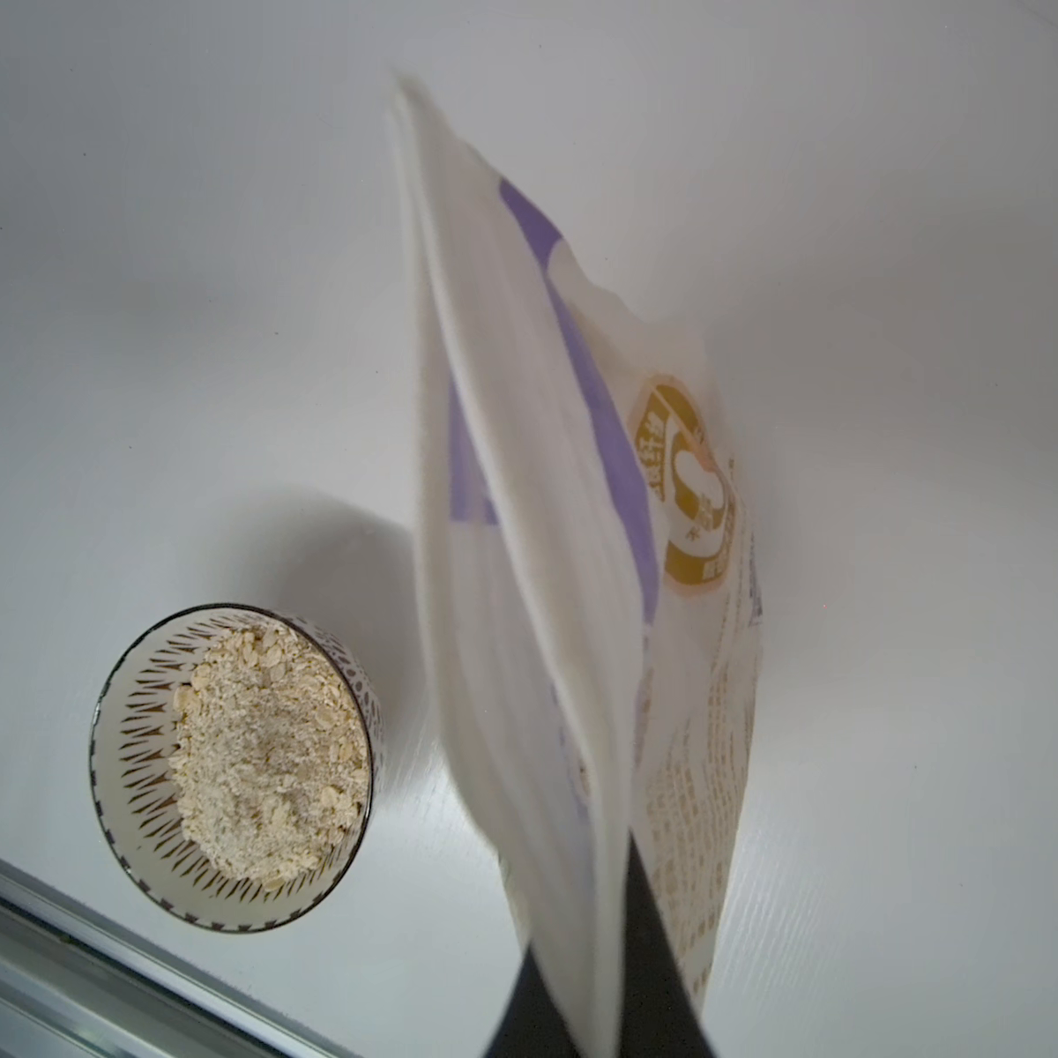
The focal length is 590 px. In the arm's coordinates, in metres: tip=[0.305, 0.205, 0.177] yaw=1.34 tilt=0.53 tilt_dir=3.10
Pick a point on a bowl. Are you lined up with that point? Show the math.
Bowl: pixel (132, 740)
Spot straight below the gripper: (648, 666)
Offset right in the image ≈ -0.205 m
Offset up in the image ≈ -0.025 m
Image right, in the arm's axes = (cos(yaw), sin(yaw)) = (cos(1.34), sin(1.34)) = (0.229, 0.973)
Image up, in the arm's axes = (-sin(yaw), cos(yaw)) = (-0.973, 0.229)
Move = offset right * image right + offset up * image up = -0.205 * (0.229, 0.973) + (-0.025) * (-0.973, 0.229) = (-0.023, -0.205) m
New position = tip + move = (0.305, 0.205) + (-0.023, -0.205) = (0.282, 0.000) m
Distance to move = sqrt((-0.023)^2 + (-0.205)^2) = 0.206 m
Lined up (within 0.02 m)? 0.206 >= 0.02, so no
